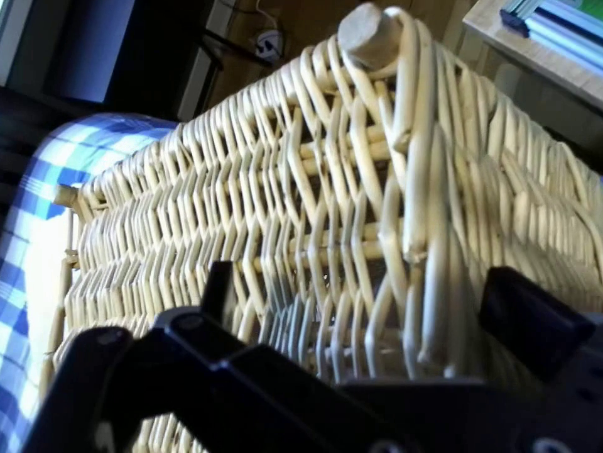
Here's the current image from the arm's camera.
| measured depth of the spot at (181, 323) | 0.1 metres. |
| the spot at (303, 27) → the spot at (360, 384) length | 1.9 metres. |
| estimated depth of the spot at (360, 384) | 0.1 metres. |
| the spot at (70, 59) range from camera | 1.4 metres. |
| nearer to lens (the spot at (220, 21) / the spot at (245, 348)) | The spot at (245, 348). |
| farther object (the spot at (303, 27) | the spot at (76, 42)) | The spot at (303, 27). |
